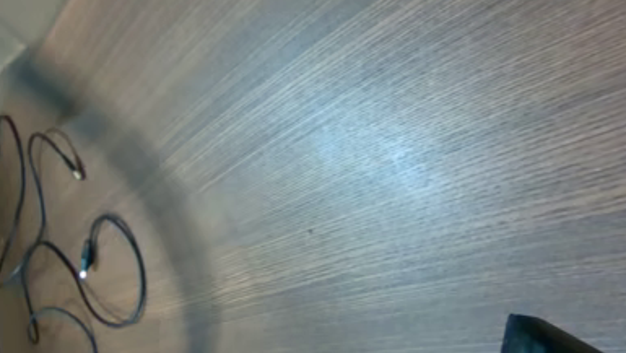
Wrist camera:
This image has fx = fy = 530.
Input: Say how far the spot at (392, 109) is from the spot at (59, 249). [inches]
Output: about 23.5 in
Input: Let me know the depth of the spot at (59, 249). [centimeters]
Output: about 73.0 cm
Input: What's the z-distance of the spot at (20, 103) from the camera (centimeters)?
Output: about 73.9 cm
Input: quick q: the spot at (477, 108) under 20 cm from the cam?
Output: no
